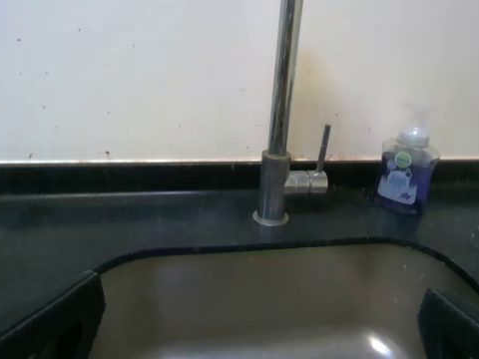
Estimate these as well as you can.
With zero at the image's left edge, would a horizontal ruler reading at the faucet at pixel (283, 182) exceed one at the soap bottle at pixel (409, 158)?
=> no
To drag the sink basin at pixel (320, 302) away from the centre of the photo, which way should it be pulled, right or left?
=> right
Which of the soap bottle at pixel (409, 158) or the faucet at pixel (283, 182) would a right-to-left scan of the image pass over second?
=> the faucet
